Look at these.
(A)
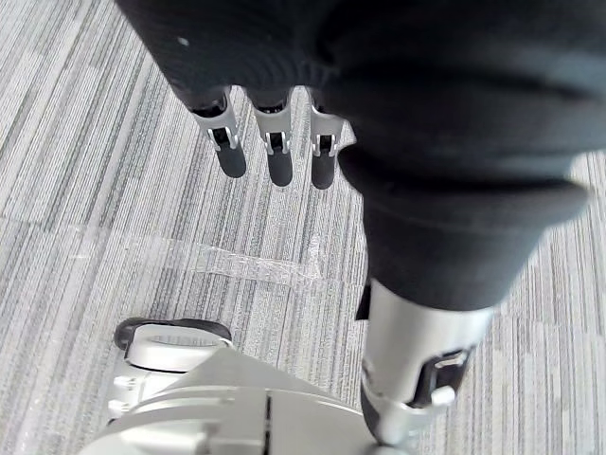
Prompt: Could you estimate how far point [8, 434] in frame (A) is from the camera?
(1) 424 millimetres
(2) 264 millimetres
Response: (1)

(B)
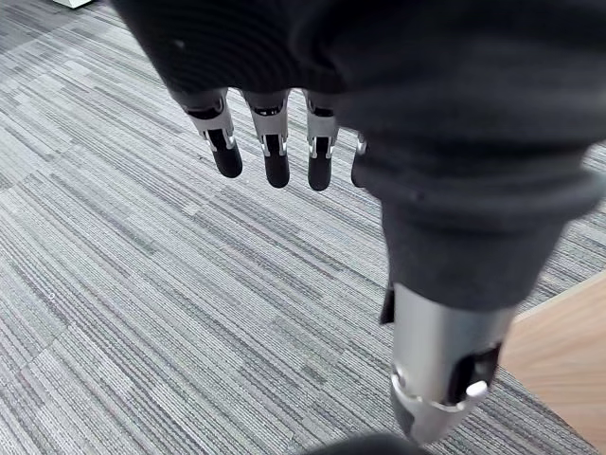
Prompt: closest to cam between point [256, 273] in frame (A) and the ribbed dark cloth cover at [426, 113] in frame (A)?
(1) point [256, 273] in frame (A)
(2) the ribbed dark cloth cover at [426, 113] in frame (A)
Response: (2)

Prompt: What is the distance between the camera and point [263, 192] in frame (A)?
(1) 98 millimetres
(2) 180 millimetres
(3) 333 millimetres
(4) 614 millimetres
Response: (4)

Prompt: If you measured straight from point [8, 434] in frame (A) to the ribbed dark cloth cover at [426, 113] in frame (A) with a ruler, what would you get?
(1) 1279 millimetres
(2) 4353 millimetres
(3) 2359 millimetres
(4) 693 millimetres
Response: (4)

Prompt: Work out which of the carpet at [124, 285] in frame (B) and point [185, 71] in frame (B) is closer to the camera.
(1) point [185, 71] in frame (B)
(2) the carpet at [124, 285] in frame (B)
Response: (1)

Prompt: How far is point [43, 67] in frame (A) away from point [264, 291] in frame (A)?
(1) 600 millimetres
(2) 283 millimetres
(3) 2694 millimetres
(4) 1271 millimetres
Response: (1)

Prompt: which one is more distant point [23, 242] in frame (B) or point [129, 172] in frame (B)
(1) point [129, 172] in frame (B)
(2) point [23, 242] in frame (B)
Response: (1)

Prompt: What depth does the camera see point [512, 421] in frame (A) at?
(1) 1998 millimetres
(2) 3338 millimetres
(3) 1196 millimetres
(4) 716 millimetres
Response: (4)

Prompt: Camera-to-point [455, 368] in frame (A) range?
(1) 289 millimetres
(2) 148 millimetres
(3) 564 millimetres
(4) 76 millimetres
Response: (4)

